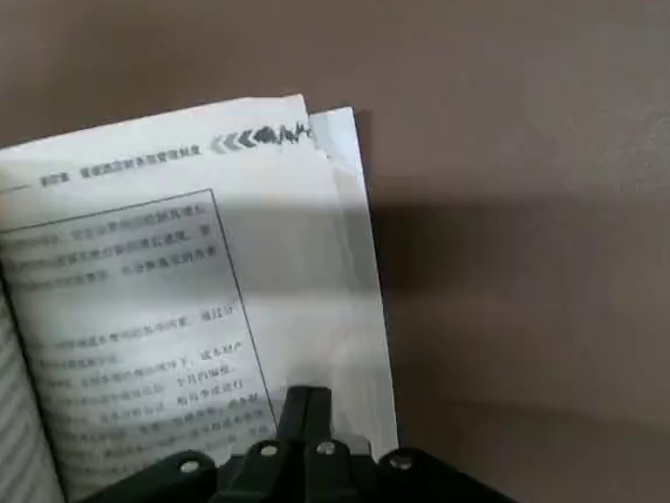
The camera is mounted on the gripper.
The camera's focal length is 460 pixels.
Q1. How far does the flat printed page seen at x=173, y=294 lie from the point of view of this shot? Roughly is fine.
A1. 6 inches

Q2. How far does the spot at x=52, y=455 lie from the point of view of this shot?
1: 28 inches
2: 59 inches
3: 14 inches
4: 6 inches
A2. 4

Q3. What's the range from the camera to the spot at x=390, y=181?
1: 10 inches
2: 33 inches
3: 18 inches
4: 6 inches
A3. 4

